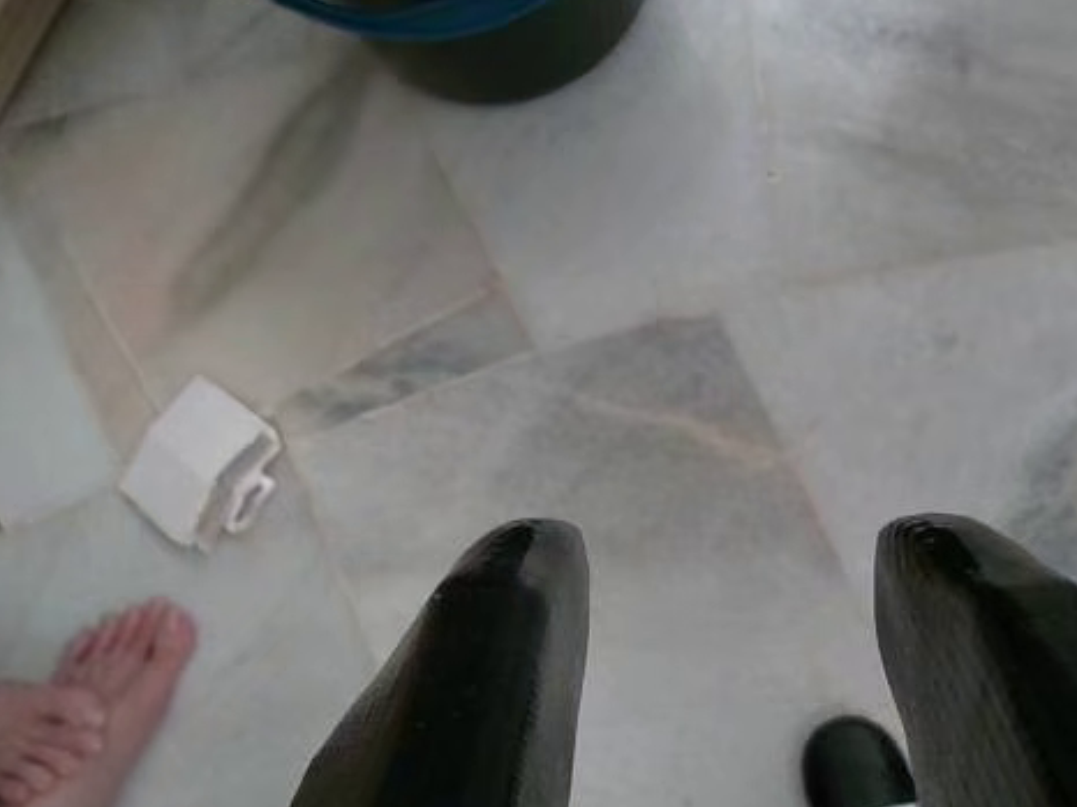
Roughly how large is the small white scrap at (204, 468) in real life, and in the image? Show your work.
Physical size ≈ 11.0 cm
Endpoints: (158, 530), (249, 410)
Size in the image = √((249 − 158)² + (530 − 410)²) = 151 px
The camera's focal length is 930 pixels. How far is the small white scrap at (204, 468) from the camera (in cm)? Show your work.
Depth = focal length × physical size ÷ size in the image = 930 × 11.0 ÷ 151 = 67.7 cm
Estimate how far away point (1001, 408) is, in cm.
62.7
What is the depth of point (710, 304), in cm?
65.8
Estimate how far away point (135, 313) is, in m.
0.712
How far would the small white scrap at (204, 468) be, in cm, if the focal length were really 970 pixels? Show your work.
Depth = focal length × physical size ÷ size in the image = 970 × 11.0 ÷ 151 = 70.7 cm
